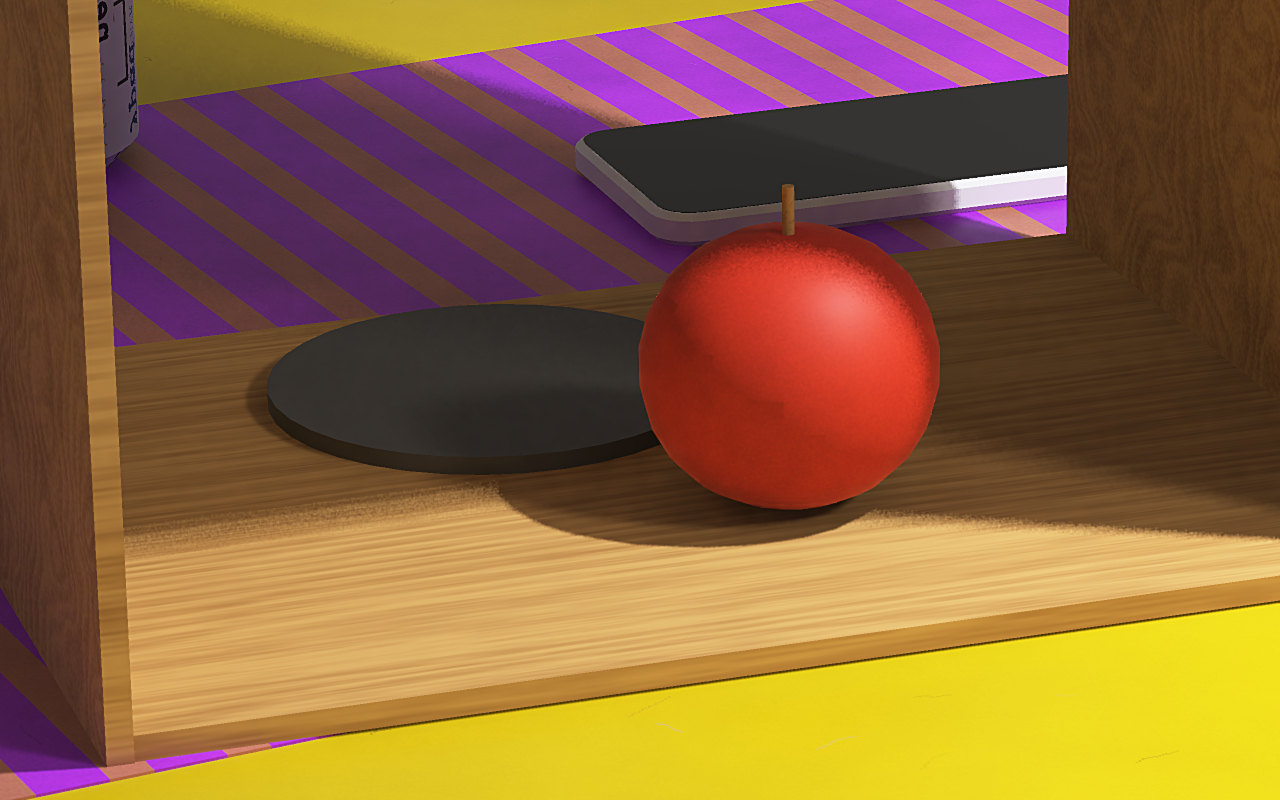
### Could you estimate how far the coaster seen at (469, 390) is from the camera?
~1.23 m

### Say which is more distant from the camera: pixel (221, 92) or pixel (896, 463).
pixel (221, 92)

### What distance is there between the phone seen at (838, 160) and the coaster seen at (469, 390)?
~0.18 m

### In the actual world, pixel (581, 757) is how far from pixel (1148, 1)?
~0.28 m

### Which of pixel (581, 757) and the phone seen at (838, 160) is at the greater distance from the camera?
the phone seen at (838, 160)

